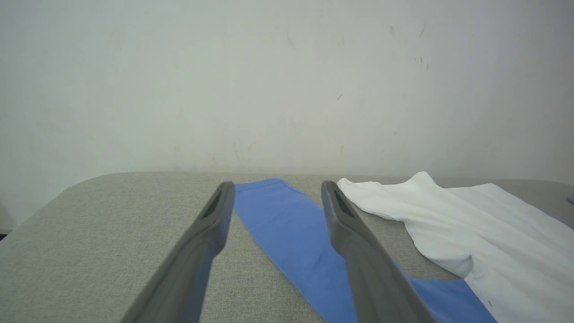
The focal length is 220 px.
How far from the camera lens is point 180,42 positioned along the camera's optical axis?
0.366m

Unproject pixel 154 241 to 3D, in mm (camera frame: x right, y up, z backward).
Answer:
(-153, -101, -254)

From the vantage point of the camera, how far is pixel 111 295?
19.4cm

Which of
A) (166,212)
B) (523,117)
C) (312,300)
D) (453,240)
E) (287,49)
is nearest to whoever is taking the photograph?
(312,300)

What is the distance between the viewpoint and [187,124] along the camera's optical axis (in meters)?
0.446

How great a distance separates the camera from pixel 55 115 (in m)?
0.427

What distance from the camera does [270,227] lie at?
0.276 m

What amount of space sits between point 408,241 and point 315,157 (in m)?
0.267

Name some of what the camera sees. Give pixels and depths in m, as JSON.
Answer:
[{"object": "blue sleeve", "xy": [278, 224], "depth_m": 0.280}, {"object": "pale wall", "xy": [287, 80], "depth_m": 0.409}]

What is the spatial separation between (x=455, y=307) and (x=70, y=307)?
0.340 meters

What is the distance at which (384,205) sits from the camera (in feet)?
1.022

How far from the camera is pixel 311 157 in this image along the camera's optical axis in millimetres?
499

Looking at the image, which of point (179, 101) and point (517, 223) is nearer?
point (517, 223)

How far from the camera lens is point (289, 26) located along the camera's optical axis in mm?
363

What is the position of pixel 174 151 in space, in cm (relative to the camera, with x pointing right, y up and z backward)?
(-24.2, 0.8, -47.5)

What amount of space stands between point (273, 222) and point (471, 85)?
48.9cm

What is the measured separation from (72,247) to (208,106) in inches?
11.37

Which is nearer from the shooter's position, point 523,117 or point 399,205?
point 399,205
